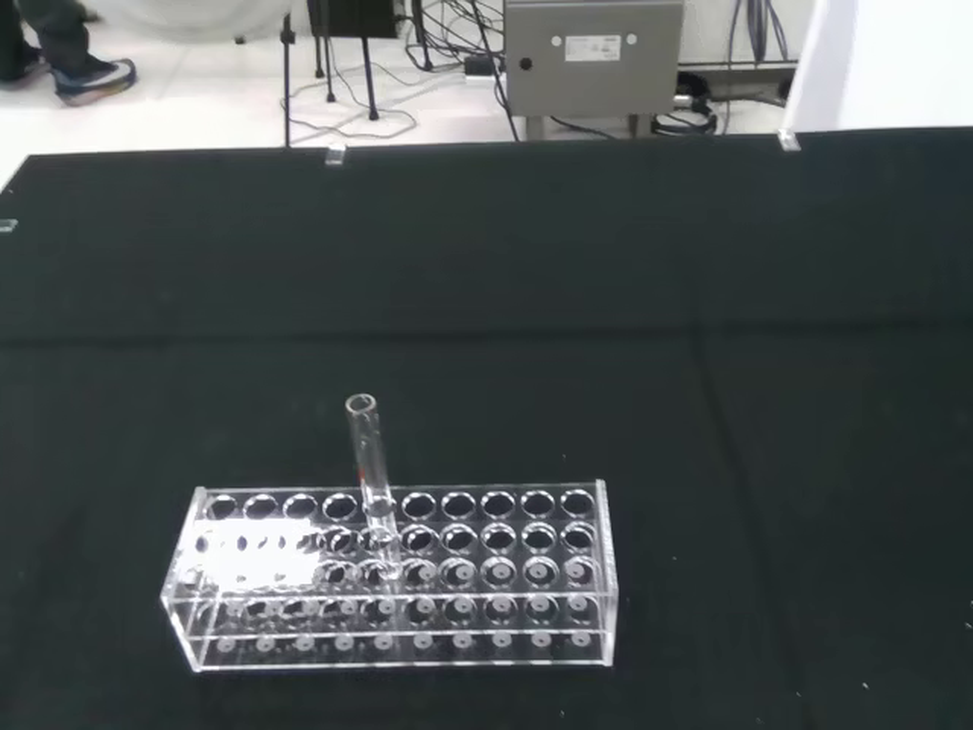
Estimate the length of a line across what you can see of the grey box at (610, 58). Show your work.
True size ≈ 40.2 cm
Opposite edges: (508, 58), (677, 58)
Size in pixels = 677 − 508 = 169 px
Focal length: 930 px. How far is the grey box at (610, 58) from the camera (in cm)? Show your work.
Distance = focal length × true size / size in pixels = 930 × 40.2 / 169 = 221.2 cm
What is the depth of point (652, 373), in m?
0.749
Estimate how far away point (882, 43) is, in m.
1.643
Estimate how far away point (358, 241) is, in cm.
90.5
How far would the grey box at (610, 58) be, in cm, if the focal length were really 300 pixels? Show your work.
Distance = focal length × true size / size in pixels = 300 × 40.2 / 169 = 71.4 cm
